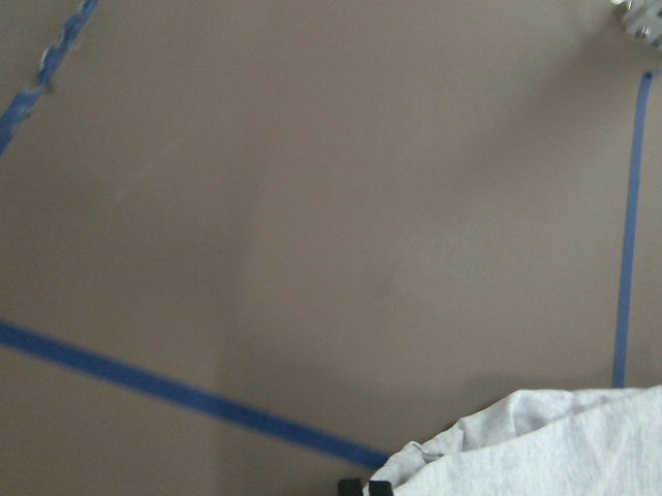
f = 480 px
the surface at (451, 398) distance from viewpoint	0.28 metres
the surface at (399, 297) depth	0.29 metres
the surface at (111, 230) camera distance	0.25 metres
